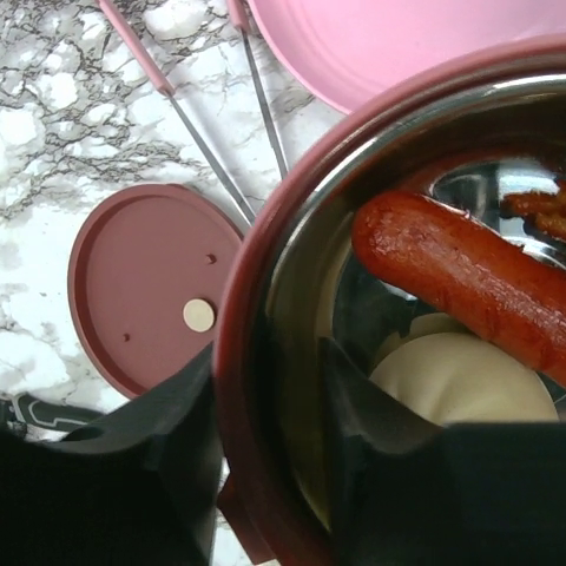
**Seen from the camera, does reaching the red sausage @ (422, 247) from its right put the hand between the maroon lid @ (155, 250) and the red sausage @ (422, 247)?**
no

**To centre the red sausage @ (422, 247) in the photo, should the camera be panned left or right?**
right

**Seen through the back of a slide of this image, which side holds the maroon lid @ (155, 250), left or right?**
right

**Of the statements the red sausage @ (422, 247) is nearer or the maroon lid @ (155, 250) is nearer, regarding closeness to the lens, which one holds?**
the red sausage is nearer

